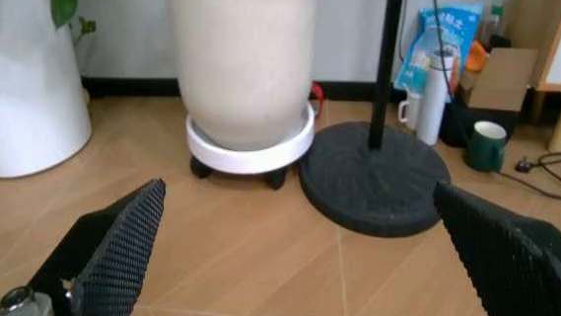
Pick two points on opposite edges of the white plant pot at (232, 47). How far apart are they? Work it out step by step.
Real size ≈ 35.8 cm
Edges: (175, 47), (313, 47)
Size in the image = 313 - 175 = 138 px
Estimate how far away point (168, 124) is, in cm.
123.6
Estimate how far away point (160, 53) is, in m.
1.353
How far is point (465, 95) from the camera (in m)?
1.010
